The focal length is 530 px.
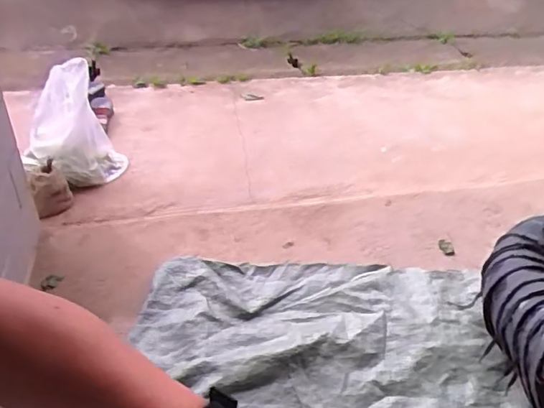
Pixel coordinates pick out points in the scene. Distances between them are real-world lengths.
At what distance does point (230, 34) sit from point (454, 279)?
183.9 centimetres

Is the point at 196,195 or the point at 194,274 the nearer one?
the point at 194,274

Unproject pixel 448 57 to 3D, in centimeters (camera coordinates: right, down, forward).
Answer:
(83.0, -69.1, 251.6)

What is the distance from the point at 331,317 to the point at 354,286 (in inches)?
3.95

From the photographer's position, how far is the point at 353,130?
1752 mm

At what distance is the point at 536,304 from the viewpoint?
2.956 feet

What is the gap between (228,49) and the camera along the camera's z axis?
228.9 centimetres

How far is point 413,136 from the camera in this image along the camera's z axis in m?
1.75

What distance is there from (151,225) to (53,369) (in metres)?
0.92

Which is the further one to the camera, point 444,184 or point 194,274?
point 444,184

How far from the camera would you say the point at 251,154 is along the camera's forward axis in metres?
1.59

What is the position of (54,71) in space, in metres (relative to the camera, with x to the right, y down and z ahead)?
(-0.508, -0.310, 1.249)

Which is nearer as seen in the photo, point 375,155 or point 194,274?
point 194,274

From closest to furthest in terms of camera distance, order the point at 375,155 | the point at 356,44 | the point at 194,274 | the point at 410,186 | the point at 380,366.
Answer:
the point at 380,366 < the point at 194,274 < the point at 410,186 < the point at 375,155 < the point at 356,44

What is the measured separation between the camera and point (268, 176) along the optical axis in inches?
58.01

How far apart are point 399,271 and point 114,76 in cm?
145.7

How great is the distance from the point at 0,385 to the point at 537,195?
1.40 m

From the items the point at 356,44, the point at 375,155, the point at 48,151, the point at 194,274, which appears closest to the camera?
the point at 194,274

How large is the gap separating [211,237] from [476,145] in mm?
942

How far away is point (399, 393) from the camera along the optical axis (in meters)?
0.95

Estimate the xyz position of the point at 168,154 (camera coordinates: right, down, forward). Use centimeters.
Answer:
(-29.9, -14.4, 154.3)

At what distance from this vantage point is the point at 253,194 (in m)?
1.39

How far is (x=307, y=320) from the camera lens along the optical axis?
1045 mm
